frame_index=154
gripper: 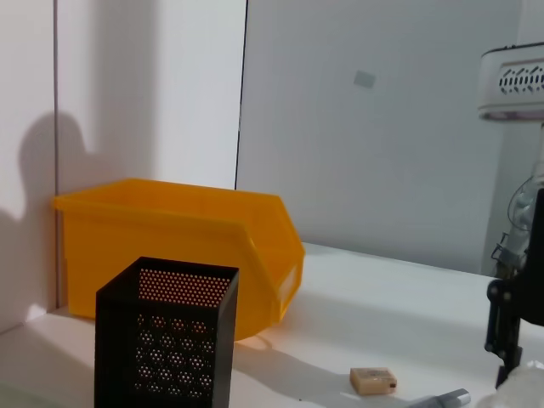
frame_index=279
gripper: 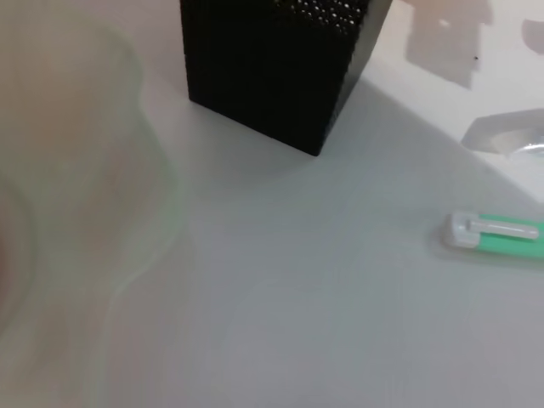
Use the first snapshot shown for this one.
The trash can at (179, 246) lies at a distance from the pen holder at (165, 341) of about 16.3 cm.
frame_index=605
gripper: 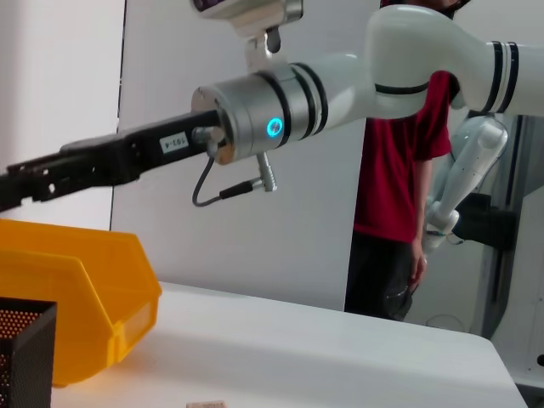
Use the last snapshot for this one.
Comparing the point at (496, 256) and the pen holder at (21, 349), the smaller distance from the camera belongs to the pen holder at (21, 349).
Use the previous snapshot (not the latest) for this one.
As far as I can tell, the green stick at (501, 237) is 22.9 cm from the camera.
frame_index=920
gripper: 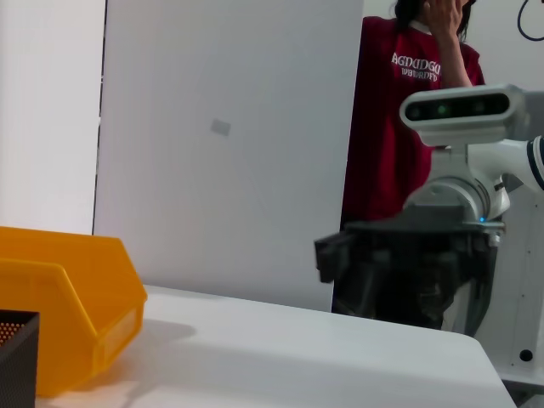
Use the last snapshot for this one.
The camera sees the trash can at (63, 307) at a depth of 42.5 cm.
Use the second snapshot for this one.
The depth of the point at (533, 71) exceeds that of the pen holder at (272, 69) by 7.1 cm.
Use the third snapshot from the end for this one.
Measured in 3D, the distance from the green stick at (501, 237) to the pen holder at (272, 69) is 12.4 cm.
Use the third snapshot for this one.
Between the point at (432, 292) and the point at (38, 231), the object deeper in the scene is the point at (432, 292).
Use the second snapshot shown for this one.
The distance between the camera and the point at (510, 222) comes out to 23.0 cm.
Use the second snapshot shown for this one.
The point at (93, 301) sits 21.4 cm from the camera.
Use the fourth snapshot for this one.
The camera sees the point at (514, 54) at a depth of 202.3 cm.
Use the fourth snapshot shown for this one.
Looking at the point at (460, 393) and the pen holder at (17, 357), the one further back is the point at (460, 393).
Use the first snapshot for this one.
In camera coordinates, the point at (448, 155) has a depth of 77.9 cm.
